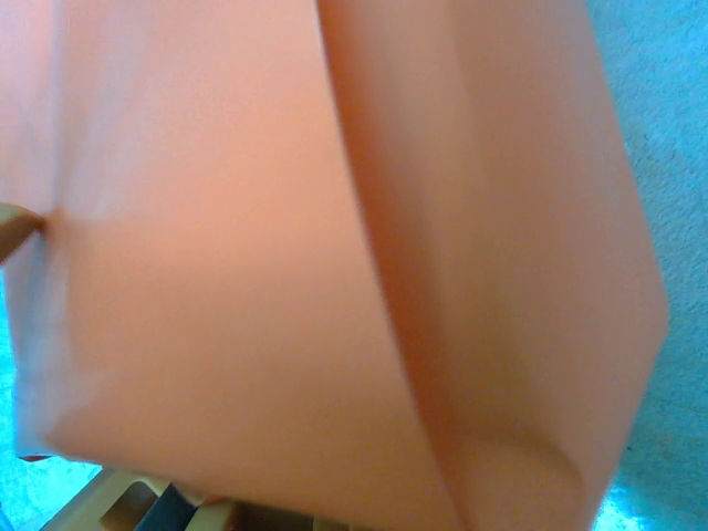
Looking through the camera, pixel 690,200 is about 7.7 centimeters away.
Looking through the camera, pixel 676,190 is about 7.8 centimeters away.
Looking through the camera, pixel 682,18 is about 7.7 centimeters away.
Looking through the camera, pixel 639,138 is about 8.2 centimeters away.
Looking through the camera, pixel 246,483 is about 6.1 centimeters away.
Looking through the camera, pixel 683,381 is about 7.9 centimeters away.
